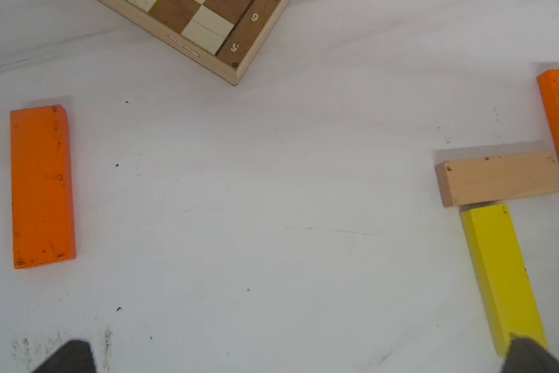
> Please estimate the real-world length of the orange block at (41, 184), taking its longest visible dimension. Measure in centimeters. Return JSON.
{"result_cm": 8.7}
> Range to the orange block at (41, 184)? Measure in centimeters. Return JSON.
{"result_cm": 25.3}
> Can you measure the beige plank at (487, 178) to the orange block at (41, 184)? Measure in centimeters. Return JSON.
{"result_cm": 28.8}
